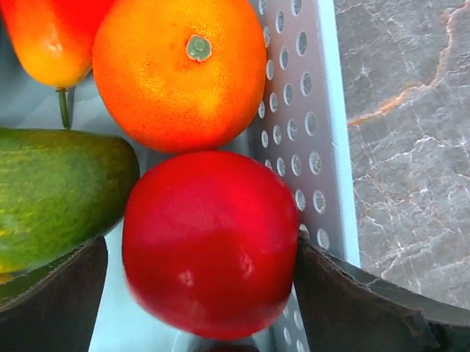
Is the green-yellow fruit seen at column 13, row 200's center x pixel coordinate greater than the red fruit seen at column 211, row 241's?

no

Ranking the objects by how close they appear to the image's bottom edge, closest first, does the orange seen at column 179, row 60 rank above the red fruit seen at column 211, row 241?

no

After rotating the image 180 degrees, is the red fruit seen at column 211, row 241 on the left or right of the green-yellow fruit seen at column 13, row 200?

left

